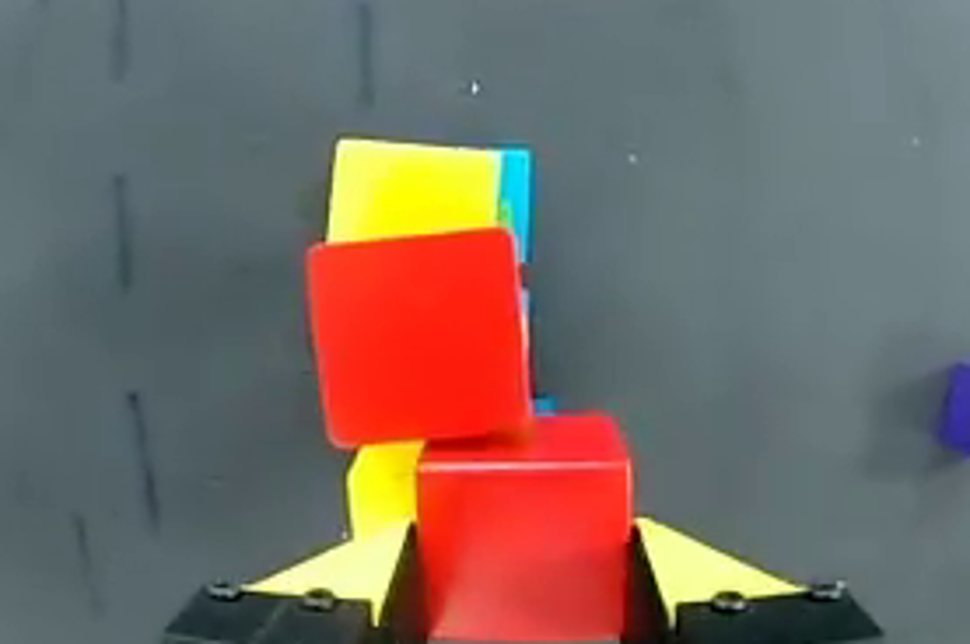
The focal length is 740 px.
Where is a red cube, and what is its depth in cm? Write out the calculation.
Location: (411, 320)
Edges: (317, 348), (522, 328)
Apparent size = √((522 - 317)² + (348 - 328)²) = 206 px
Physical size ≈ 2.9 cm
Depth = focal length · physical size / apparent size = 740 · 2.9 / 206 = 10.4 cm
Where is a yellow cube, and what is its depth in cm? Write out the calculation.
Location: (397, 190)
Edges: (333, 188), (498, 199)
Apparent size = √((498 - 333)² + (199 - 188)²) = 165 px
Physical size ≈ 3.0 cm
Depth = focal length · physical size / apparent size = 740 · 3.0 / 165 = 13.5 cm
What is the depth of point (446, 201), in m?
0.133
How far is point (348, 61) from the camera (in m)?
0.216
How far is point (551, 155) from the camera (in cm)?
22.2
